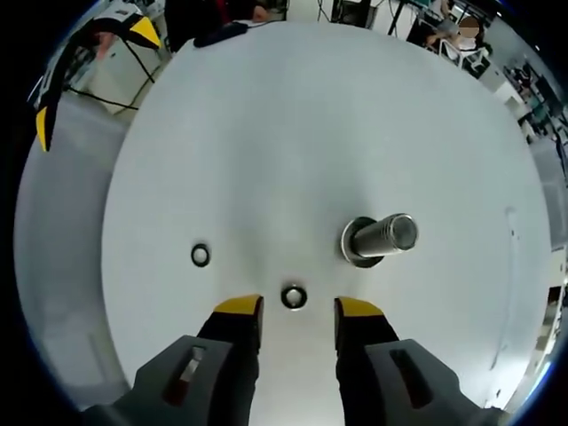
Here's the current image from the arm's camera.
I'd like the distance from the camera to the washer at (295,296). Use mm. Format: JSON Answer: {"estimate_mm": 131}
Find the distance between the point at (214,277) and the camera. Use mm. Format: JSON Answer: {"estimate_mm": 134}
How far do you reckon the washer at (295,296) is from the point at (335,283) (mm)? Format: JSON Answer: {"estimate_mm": 31}
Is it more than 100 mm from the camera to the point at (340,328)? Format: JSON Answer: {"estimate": false}
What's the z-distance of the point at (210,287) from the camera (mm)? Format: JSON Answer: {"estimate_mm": 132}
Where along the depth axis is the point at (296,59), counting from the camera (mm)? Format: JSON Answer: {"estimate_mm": 193}
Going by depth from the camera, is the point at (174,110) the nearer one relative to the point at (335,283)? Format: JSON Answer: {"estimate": false}
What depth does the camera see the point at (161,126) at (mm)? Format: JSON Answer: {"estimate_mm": 171}
